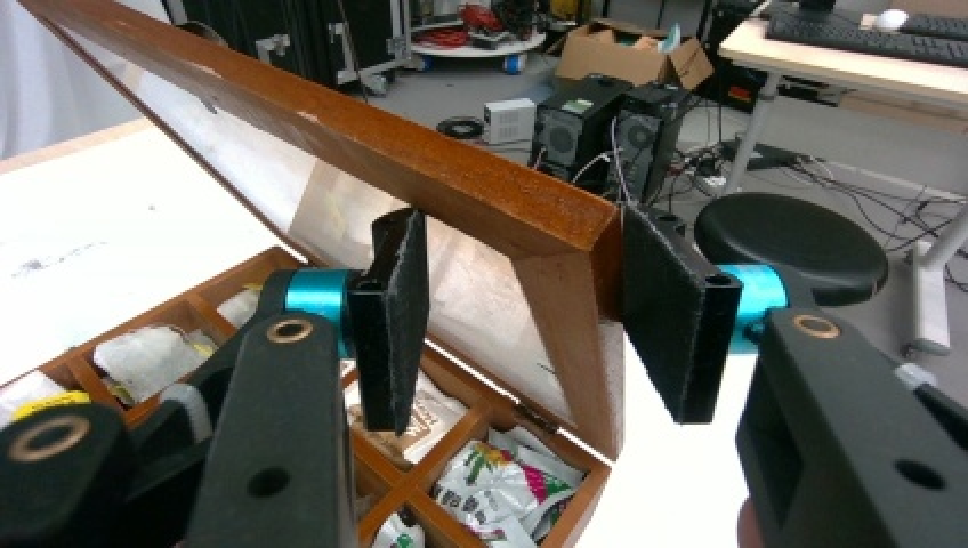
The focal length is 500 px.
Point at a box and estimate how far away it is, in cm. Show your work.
Pixel: (610, 49)
Opposite edges: (564, 47), (706, 58)
Size in pixels = sqrt((706 - 564)**2 + (58 - 47)**2) = 142 px
Real size ~ 65.4 cm
Distance = focal length * real size / size in pixels = 500 * 65.4 / 142 = 230.3 cm
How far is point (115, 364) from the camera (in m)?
0.259
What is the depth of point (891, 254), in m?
1.558
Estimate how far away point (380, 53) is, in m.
2.379
